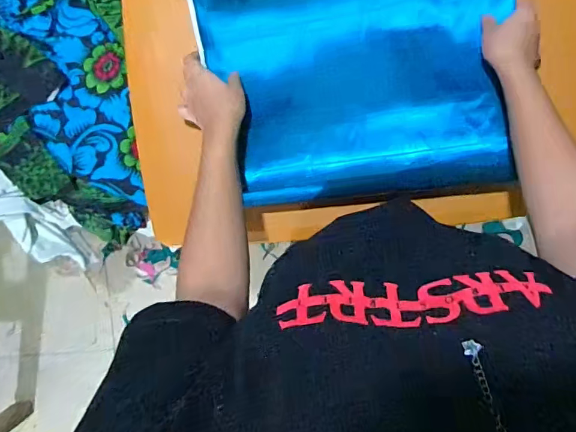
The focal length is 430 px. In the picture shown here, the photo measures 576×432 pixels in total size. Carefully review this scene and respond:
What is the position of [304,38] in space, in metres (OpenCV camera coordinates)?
(0.023, -0.243, 0.568)

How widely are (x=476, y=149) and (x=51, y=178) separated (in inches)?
25.86

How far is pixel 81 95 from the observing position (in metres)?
0.693

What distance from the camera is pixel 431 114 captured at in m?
0.525

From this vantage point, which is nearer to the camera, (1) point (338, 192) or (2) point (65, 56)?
(1) point (338, 192)

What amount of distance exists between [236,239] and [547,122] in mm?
345

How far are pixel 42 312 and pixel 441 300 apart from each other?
1.454 m

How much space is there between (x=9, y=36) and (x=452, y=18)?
661mm

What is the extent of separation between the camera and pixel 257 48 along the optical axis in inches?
22.71

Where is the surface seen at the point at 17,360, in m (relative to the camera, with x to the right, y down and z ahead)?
(-0.825, 0.431, 1.471)

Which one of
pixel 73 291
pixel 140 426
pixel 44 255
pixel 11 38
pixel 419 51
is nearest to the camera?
pixel 140 426

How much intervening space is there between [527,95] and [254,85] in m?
0.337

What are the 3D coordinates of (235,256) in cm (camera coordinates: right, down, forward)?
(-5.1, 3.8, 44.9)

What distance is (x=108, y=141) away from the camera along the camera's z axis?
2.324ft

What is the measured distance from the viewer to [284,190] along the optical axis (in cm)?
54.0

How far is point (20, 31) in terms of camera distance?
0.672 m

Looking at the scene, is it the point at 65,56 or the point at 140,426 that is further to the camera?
the point at 65,56

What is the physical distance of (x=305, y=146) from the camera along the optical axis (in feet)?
1.785

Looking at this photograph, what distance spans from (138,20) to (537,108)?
530mm

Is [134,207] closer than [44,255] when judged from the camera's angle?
Yes

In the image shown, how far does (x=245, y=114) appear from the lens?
0.570 metres

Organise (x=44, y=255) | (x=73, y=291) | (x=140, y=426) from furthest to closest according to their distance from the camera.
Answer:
(x=73, y=291)
(x=44, y=255)
(x=140, y=426)

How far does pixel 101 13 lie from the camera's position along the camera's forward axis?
708 millimetres
